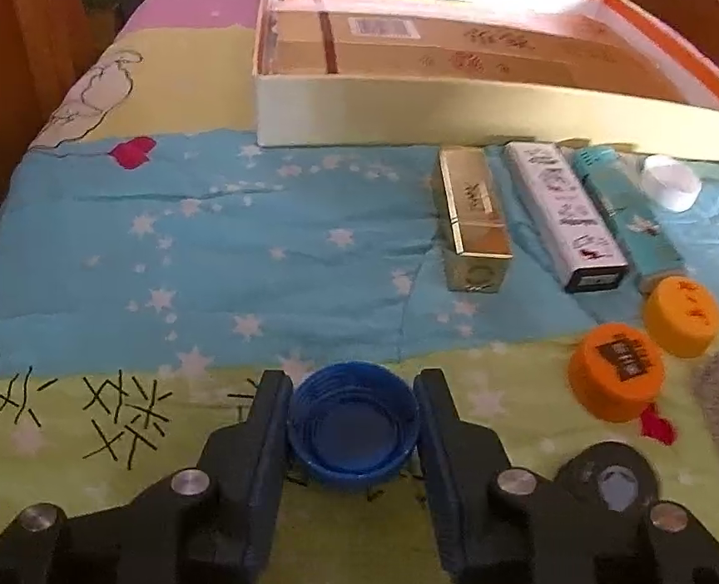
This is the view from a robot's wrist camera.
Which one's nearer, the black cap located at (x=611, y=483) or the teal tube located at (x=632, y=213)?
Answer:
The black cap is nearer.
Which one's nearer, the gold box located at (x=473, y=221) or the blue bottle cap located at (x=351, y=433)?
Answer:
The blue bottle cap is nearer.
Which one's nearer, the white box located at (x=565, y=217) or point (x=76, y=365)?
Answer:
Point (x=76, y=365) is nearer.
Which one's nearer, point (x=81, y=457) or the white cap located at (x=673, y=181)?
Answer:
Point (x=81, y=457) is nearer.
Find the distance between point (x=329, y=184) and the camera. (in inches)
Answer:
Estimated at 7.7 in.
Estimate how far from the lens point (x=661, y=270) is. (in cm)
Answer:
I'd say 16.9 cm.
